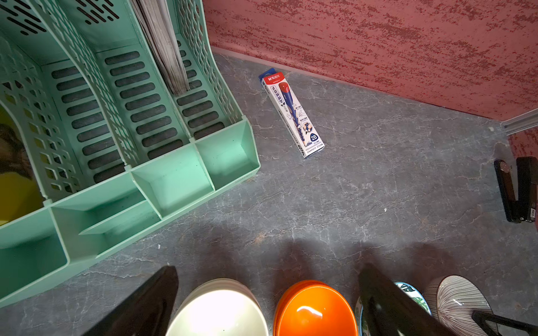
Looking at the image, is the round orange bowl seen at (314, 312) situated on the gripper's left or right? right
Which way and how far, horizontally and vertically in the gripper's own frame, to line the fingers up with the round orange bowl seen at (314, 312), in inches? right: 2.8 / down: 8.6
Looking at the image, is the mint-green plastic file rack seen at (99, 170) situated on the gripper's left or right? left
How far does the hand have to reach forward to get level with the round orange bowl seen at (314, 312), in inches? 3.8
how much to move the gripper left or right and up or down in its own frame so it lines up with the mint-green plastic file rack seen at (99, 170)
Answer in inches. left: 10.3 / down: 2.0
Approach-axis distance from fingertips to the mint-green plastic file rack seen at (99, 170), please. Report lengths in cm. 19.7
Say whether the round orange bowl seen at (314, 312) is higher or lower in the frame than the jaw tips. lower
